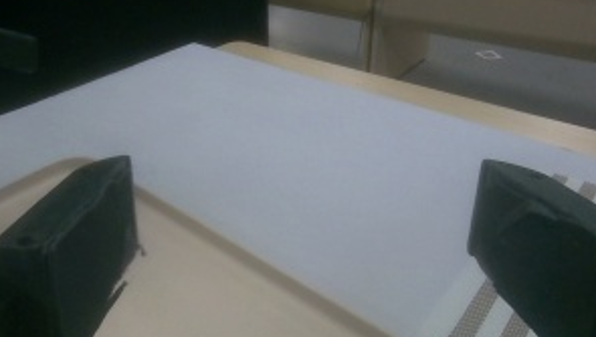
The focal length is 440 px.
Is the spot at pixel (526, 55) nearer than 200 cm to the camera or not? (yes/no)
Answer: No.
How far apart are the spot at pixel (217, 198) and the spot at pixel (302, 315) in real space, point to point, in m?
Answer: Around 0.144 m.
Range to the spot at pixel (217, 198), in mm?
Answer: Somewhere near 385 mm.
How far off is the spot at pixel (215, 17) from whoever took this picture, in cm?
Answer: Roughly 145.9 cm from the viewpoint.
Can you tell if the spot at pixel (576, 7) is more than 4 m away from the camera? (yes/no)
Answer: No.
